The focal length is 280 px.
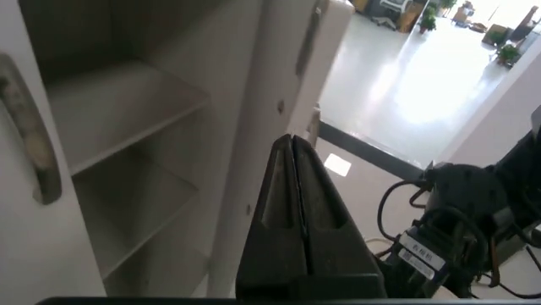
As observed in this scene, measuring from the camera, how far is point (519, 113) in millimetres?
1033

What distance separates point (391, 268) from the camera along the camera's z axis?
30.0cm

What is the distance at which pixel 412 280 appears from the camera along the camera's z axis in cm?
28.9

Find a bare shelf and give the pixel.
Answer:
(127,107)

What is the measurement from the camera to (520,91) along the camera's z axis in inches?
39.82

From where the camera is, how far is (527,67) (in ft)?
3.221

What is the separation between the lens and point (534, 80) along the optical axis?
97.7 centimetres
